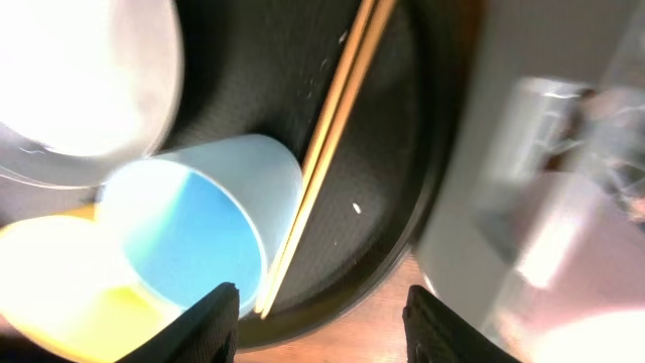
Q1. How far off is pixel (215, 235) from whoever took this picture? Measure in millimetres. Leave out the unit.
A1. 181

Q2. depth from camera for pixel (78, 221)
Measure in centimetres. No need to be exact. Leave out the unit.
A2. 19

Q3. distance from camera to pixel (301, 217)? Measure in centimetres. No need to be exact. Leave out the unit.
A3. 21

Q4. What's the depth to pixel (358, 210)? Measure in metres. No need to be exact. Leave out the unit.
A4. 0.21

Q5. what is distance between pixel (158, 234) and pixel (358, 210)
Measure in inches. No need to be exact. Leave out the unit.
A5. 5

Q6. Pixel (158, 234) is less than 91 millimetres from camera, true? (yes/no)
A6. No

